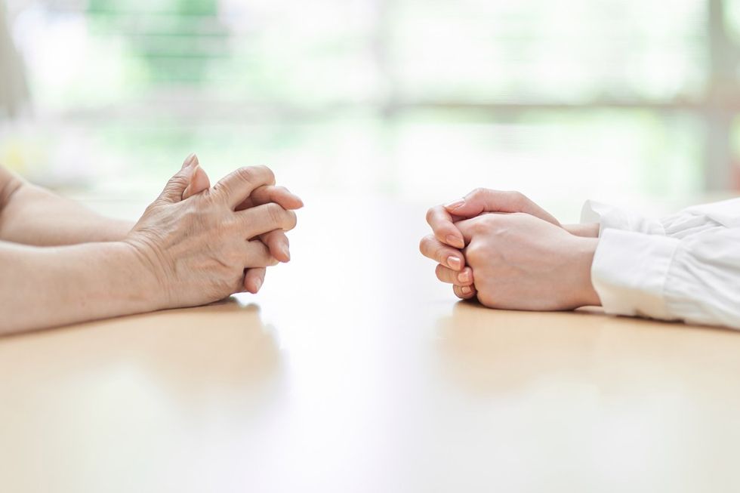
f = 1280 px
The estimated depth of the shirt cuff at [633, 272] from the camera is 0.949 metres.
